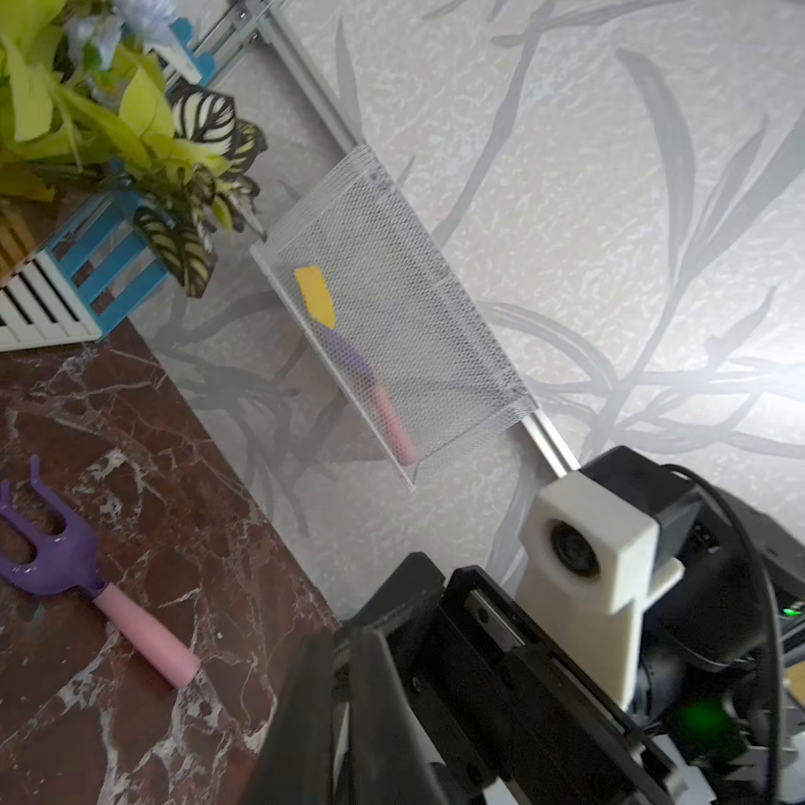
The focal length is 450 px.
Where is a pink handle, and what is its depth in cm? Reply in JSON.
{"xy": [143, 630], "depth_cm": 36.4}
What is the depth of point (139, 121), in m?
0.29
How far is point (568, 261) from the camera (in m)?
0.59
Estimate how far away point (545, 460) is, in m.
0.61
